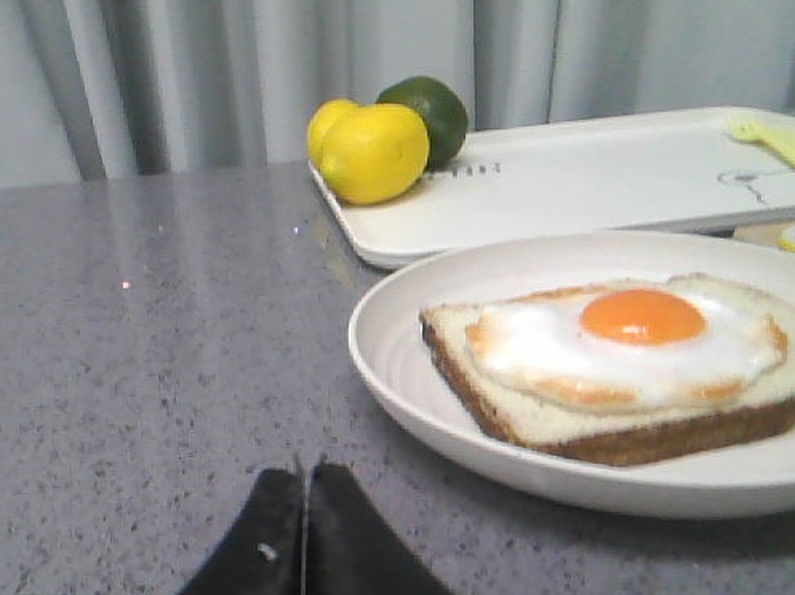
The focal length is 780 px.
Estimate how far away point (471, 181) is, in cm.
57.4
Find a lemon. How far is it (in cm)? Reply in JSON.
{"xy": [373, 155], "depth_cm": 50.8}
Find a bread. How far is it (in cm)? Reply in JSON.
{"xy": [515, 418], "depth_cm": 25.0}
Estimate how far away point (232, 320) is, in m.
0.386
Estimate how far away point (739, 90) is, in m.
0.724
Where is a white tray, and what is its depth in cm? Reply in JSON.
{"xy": [661, 170], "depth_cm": 57.0}
